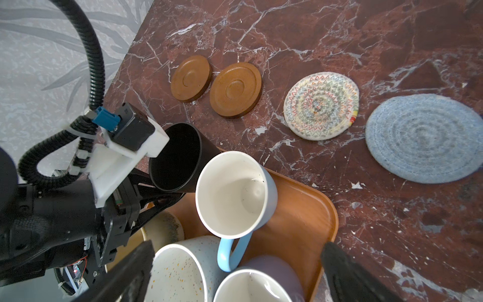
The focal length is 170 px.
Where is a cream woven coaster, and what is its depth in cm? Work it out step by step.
Position in the image: (321, 104)
Opposite edges: (321, 72), (321, 140)
Apparent span = 140 - 72 = 68 px
Real span: about 10.7 cm
Depth = focal length * real span / apparent span = 170 * 10.7 / 68 = 26.7 cm
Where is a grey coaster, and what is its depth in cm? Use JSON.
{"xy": [423, 137], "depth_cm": 20.3}
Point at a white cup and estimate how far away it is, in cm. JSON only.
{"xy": [180, 269], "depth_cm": 25.1}
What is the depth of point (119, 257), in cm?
26.0
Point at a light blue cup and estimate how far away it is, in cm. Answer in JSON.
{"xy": [235, 193], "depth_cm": 26.0}
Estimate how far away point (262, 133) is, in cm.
29.5
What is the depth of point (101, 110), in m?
0.140
